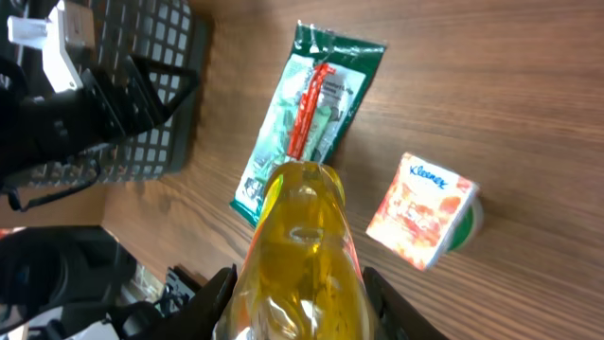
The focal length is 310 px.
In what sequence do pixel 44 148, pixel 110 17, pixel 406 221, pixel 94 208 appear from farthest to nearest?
pixel 94 208 → pixel 110 17 → pixel 44 148 → pixel 406 221

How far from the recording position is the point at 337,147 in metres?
0.40

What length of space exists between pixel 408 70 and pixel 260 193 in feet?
0.85

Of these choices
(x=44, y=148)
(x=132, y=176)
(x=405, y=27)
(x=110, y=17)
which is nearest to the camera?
(x=44, y=148)

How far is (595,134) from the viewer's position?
25.3 cm

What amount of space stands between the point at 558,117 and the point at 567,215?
0.277ft

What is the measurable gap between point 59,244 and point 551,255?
1.64 meters

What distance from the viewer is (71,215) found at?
809mm

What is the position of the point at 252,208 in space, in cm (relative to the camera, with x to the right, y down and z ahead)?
(-7.5, 5.9, 46.7)

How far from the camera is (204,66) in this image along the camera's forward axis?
0.60m

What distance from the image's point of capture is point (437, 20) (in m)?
0.34

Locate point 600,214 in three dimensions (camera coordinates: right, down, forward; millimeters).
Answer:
(240, 36, 247)

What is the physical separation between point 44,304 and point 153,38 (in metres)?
1.42

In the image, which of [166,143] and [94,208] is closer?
[166,143]

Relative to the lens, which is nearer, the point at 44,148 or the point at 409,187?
the point at 409,187

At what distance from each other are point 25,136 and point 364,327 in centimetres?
29.7

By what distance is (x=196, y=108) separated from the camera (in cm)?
60.6

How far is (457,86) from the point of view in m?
0.32

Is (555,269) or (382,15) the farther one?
(382,15)

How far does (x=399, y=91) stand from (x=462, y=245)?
7.10 inches

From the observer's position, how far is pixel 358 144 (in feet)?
1.26

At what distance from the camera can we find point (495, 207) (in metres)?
0.29

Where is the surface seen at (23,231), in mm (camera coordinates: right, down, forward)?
(-1102, 243, 1191)
